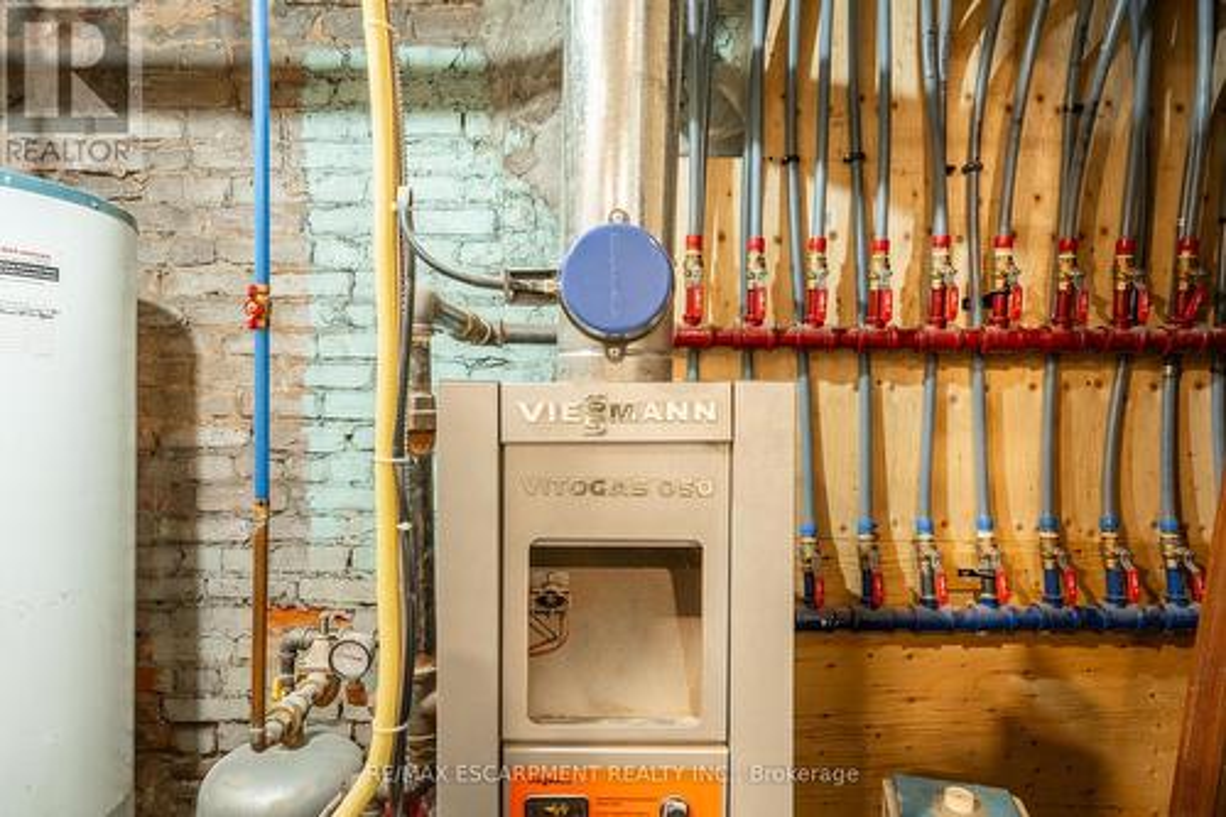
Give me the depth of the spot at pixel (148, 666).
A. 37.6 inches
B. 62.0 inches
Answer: B.
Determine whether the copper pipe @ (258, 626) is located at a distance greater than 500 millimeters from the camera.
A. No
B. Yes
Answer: B.
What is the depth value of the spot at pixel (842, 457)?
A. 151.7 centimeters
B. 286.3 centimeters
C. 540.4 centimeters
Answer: A.
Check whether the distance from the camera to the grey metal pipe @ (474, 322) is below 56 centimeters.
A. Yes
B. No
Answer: B.
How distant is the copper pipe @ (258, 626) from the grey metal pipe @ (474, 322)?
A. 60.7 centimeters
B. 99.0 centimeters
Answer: A.
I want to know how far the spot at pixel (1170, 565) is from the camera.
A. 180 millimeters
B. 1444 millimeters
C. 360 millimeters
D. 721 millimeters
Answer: B.
